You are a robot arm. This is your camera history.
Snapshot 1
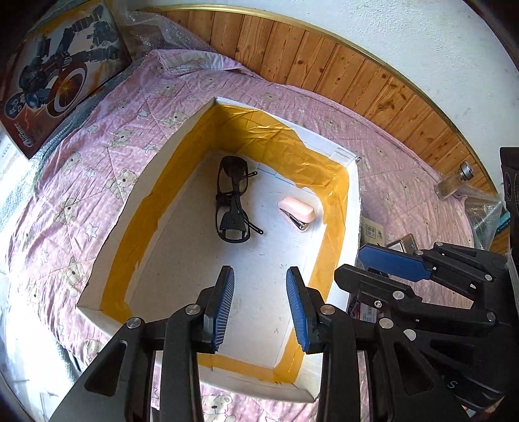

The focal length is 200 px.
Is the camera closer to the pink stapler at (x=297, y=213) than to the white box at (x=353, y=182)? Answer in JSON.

{"estimate": false}

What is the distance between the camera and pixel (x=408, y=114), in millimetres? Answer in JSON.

{"estimate_mm": 439}

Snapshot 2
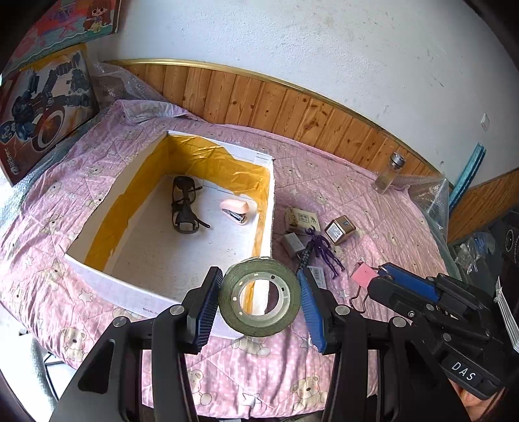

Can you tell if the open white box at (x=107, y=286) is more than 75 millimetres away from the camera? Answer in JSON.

{"estimate": true}

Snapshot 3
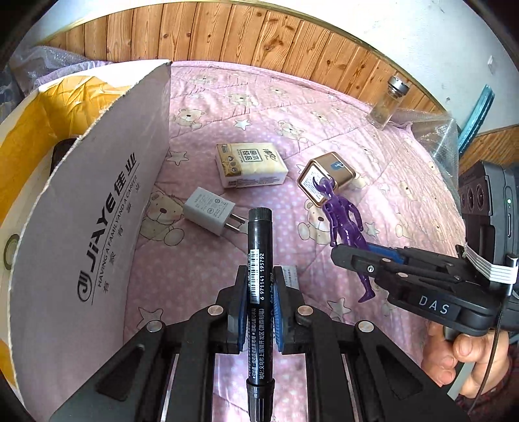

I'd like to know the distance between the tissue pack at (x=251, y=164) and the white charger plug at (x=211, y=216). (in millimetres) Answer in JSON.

{"estimate_mm": 77}

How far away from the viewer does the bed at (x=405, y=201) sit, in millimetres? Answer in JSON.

{"estimate_mm": 312}

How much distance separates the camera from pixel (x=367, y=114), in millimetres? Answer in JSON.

{"estimate_mm": 521}

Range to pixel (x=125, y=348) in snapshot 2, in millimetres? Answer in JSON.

{"estimate_mm": 50}

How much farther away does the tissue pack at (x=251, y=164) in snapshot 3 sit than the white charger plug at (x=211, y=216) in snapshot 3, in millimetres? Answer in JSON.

{"estimate_mm": 38}

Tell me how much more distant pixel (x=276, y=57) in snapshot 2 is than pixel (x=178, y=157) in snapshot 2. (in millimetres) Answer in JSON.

{"estimate_mm": 123}

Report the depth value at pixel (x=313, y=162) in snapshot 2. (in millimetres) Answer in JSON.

{"estimate_mm": 687}

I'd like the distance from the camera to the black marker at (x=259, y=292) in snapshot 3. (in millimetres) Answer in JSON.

{"estimate_mm": 97}

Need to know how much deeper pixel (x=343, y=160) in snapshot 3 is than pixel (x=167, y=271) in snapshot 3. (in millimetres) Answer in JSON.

{"estimate_mm": 75}

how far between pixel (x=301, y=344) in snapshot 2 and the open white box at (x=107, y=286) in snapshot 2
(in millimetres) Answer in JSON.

{"estimate_mm": 277}

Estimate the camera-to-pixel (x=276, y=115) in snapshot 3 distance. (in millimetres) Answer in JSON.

{"estimate_mm": 335}

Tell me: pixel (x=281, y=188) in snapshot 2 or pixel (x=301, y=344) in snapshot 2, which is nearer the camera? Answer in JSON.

{"estimate": "pixel (x=301, y=344) in snapshot 2"}

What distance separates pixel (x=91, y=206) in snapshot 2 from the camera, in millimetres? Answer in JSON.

{"estimate_mm": 302}

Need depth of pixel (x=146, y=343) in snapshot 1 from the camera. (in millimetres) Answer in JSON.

{"estimate_mm": 59}

